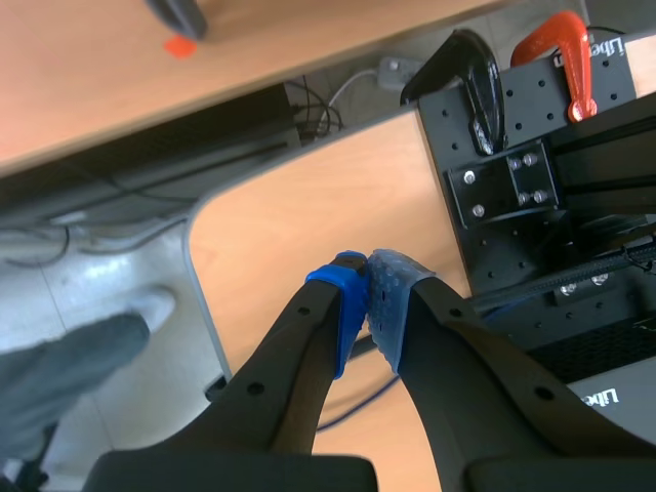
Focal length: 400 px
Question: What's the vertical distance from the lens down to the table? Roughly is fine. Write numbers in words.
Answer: three hundred sixty-seven millimetres

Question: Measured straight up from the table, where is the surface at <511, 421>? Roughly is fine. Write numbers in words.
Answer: three hundred three millimetres

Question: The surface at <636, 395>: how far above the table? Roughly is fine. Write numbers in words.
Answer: sixty-two millimetres

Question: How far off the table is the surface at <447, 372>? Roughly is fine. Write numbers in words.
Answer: two hundred eighty millimetres

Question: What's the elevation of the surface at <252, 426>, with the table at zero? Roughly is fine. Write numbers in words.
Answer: three hundred six millimetres

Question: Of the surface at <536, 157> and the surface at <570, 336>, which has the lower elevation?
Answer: the surface at <570, 336>

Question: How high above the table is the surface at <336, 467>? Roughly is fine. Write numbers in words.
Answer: three hundred twenty-one millimetres

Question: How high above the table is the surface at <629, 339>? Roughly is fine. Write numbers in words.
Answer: twenty-nine millimetres

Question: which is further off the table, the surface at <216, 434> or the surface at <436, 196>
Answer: the surface at <216, 434>

